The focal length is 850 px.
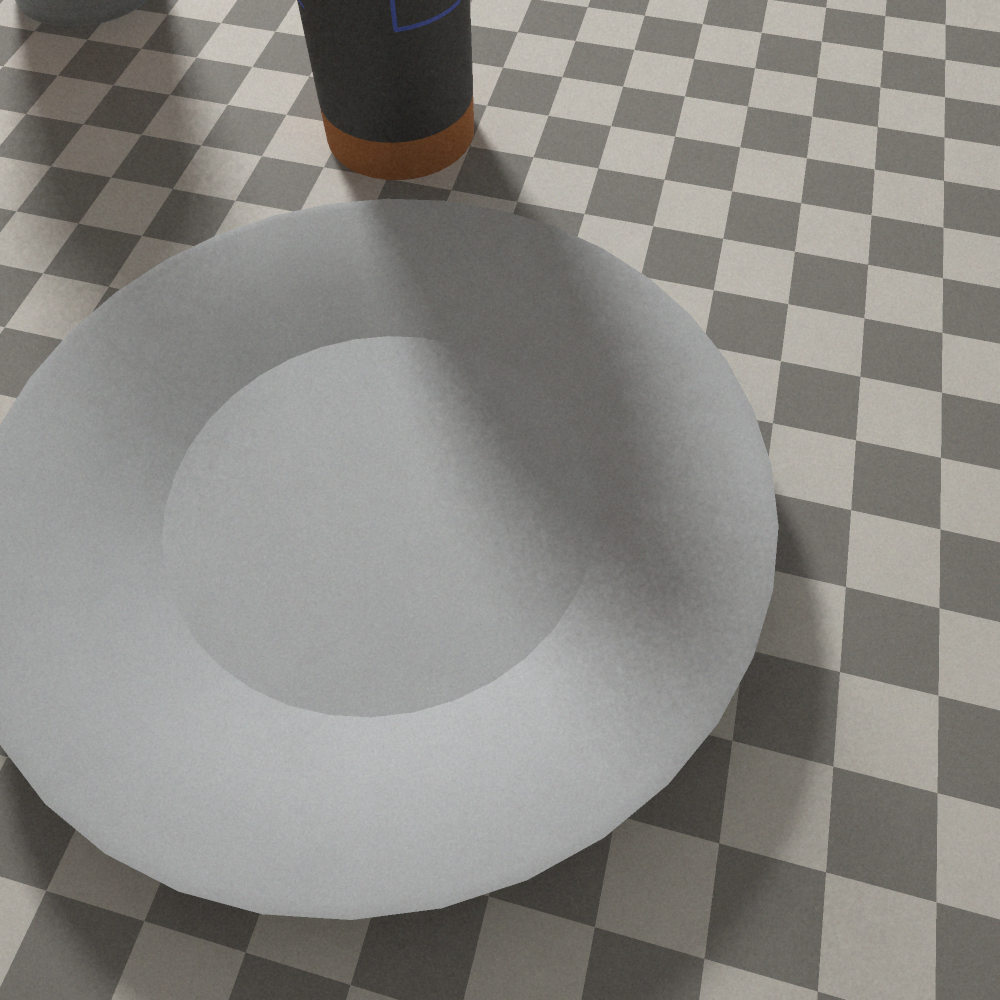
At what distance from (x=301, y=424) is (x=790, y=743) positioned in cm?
15.0

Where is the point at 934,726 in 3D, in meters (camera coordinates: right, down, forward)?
(0.101, 0.053, 0.199)

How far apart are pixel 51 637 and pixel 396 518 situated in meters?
0.09

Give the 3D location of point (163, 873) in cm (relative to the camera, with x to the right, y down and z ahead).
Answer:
(-6.6, 7.4, 16.8)

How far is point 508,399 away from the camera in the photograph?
241mm

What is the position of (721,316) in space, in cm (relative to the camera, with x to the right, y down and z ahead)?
(6.8, -5.6, 26.1)

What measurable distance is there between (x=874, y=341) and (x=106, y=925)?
250mm

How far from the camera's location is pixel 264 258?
25.4cm

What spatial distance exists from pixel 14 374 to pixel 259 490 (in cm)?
9.0

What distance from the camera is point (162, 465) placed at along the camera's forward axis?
0.752 ft

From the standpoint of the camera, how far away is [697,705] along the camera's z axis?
0.18 m

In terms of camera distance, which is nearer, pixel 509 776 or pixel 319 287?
pixel 509 776

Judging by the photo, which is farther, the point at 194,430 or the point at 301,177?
the point at 301,177

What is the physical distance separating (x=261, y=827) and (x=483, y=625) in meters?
0.07

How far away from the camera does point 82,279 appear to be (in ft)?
0.89

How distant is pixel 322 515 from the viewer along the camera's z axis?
223 millimetres

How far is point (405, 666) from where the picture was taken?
7.99 inches

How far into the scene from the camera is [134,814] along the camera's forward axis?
0.575 ft

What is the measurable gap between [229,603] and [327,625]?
26 millimetres

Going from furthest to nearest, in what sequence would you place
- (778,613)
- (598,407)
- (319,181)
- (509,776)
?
1. (319,181)
2. (598,407)
3. (778,613)
4. (509,776)

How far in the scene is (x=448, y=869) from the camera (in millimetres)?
169

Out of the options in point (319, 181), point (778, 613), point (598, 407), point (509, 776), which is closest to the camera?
point (509, 776)

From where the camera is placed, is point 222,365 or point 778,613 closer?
point 778,613
